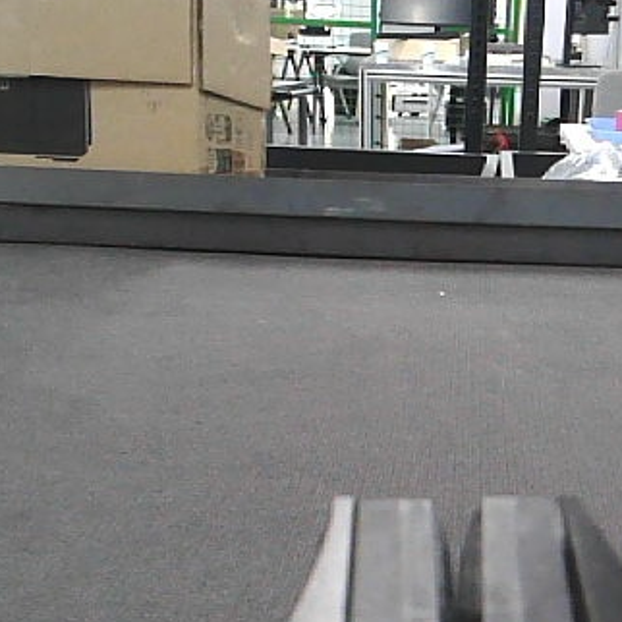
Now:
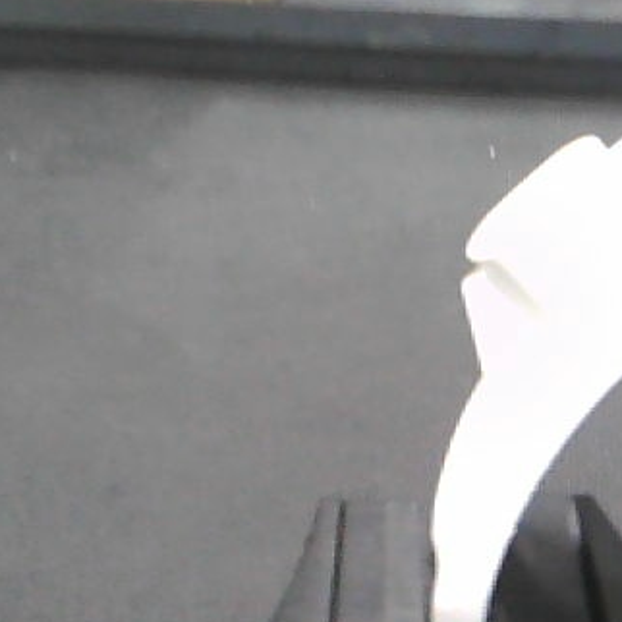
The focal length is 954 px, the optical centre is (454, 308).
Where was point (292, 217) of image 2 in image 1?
[240, 331]
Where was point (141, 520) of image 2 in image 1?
[45, 538]
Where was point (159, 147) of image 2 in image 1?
[110, 288]
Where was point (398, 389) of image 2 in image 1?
[342, 444]
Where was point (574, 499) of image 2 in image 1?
on the gripper
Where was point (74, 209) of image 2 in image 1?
[14, 327]
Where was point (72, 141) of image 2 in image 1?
[22, 284]
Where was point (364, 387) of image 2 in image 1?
[305, 442]
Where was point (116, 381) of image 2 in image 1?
[36, 438]
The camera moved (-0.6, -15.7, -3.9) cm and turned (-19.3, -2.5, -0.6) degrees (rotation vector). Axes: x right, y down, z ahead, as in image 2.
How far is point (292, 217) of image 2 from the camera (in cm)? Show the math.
Same point in image 1: (240, 331)
Lens distortion: small
Corrected for the turn = (240, 331) rotated by (19.3, 2.5, 0.6) degrees = (276, -1)
Disparity in y = -1 − 217 = -218 px
Pixels from centre = -1 − 308 = -309 px
Depth = (focal length × move down − pixels from centre × move ahead) ÷ disparity = (954 × (-15.7) − (-309) × (-3.9)) ÷ (-218) = (-14977.8 − 1205.1) ÷ (-218) = -16182.9 ÷ (-218) = 74.2 cm
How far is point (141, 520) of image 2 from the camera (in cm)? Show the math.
Same point in image 1: (45, 538)
Lens distortion: small
Corrected for the turn = (45, 538) rotated by (19.3, 2.5, 0.6) degrees = (101, 207)
Disparity in y = 207 − 520 = -313 px
Pixels from centre = 207 − 308 = -101 px
Depth = (focal length × move down − pixels from centre × move ahead) ÷ disparity = (954 × (-15.7) − (-101) × (-3.9)) ÷ (-313) = (-14977.8 − 393.9) ÷ (-313) = -15371.7 ÷ (-313) = 49.1 cm
